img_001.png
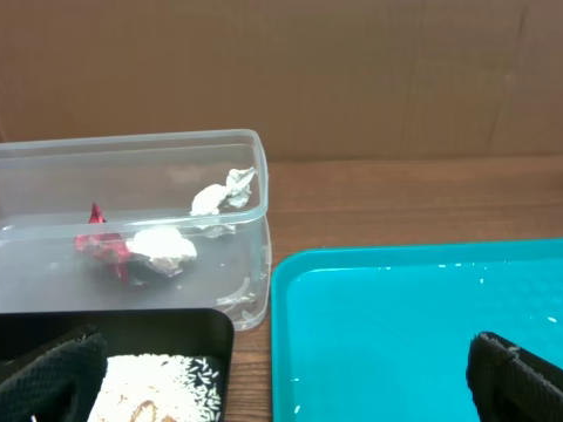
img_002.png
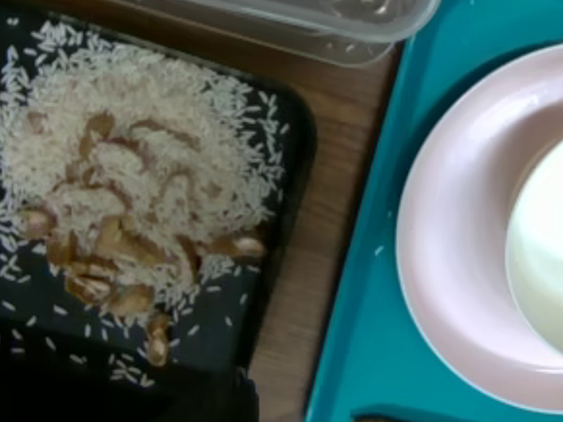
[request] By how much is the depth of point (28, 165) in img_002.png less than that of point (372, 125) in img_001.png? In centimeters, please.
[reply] 26.6 centimetres
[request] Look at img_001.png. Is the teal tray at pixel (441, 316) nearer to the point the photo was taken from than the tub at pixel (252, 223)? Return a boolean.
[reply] false
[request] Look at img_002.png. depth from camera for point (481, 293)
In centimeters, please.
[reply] 30.4 centimetres
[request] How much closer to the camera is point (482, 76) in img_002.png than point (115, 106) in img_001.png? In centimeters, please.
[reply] 28.4 centimetres
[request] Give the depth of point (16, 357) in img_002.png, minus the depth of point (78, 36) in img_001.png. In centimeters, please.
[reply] -16.8 centimetres
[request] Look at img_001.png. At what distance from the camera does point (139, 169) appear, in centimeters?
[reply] 43.3 centimetres
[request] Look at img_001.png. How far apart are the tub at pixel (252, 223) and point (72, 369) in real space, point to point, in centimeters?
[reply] 19.4 centimetres
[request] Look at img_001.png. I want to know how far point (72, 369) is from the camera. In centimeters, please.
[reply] 8.2 centimetres
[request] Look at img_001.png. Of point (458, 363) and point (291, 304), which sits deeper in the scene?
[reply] point (291, 304)
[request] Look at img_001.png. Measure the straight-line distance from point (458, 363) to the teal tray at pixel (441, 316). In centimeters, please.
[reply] 4.7 centimetres
